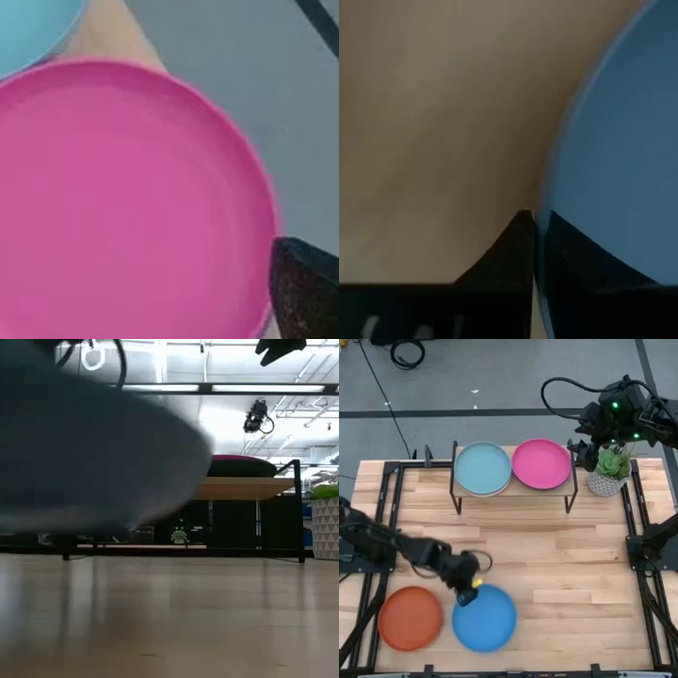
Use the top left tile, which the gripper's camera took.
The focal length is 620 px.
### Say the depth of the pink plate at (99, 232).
about 0.35 meters

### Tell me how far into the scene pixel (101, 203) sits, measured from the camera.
about 0.36 meters

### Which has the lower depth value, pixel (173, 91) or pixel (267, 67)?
pixel (173, 91)

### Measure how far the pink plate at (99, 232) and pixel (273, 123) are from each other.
about 1.38 meters

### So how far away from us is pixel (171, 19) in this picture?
about 1.74 meters

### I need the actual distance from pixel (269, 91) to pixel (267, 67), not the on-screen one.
about 0.08 meters

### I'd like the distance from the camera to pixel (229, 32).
about 1.78 meters

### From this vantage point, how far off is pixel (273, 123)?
about 1.69 meters

